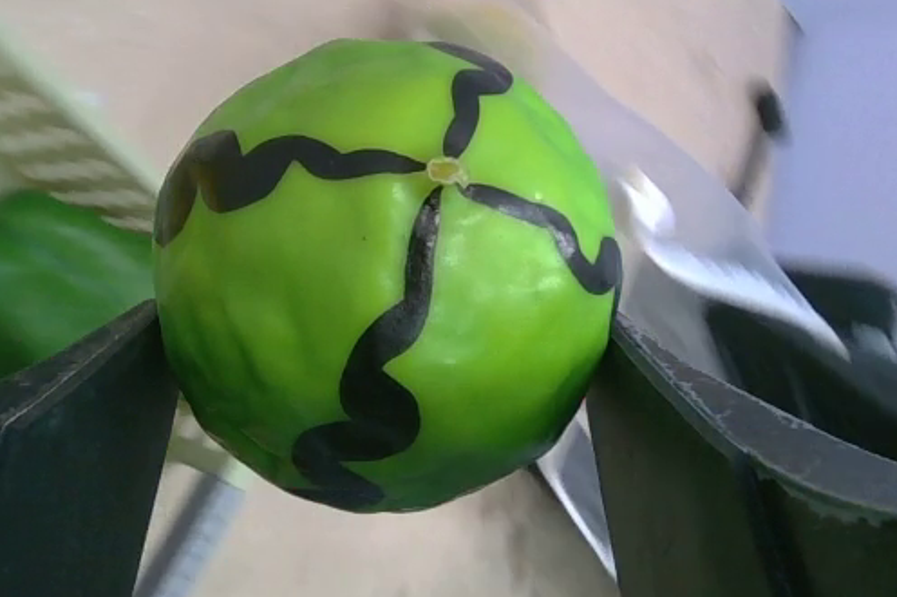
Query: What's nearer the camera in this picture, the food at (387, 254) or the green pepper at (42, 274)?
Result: the food
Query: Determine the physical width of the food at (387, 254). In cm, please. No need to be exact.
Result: around 7 cm
